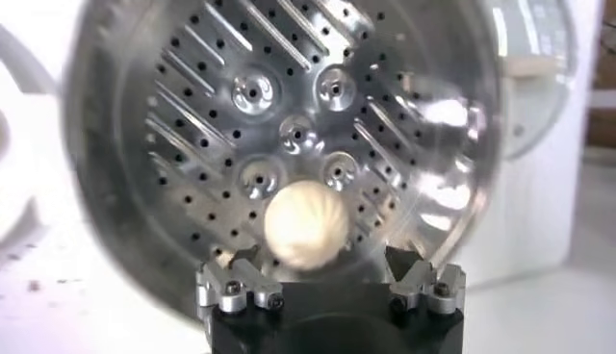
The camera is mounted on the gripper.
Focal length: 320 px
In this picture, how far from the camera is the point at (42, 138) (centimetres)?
37.0 centimetres
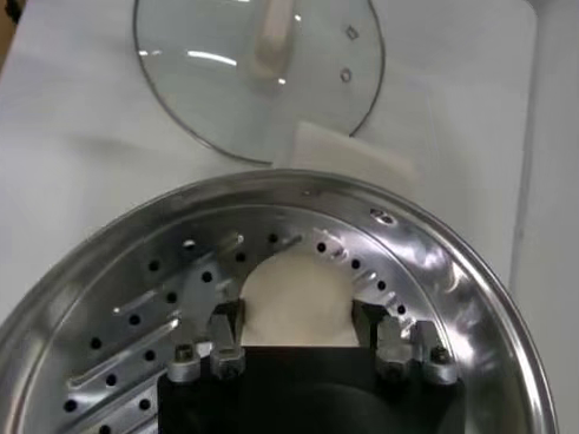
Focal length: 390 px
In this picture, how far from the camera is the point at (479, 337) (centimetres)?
24.4 centimetres
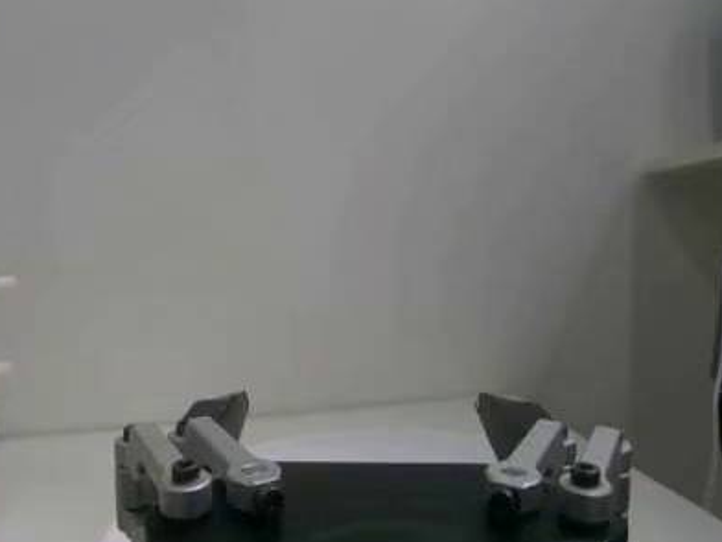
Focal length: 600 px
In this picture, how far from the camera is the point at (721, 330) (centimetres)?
59.6 centimetres
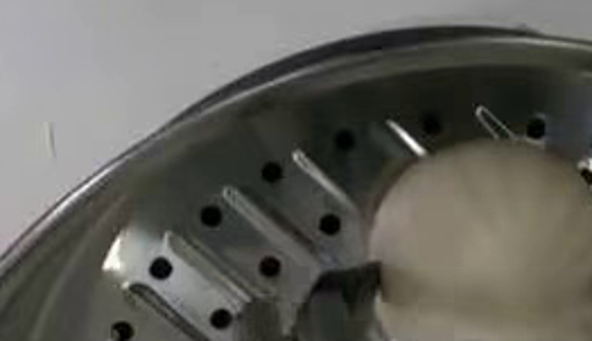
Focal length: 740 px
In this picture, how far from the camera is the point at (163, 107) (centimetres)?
39.0 centimetres
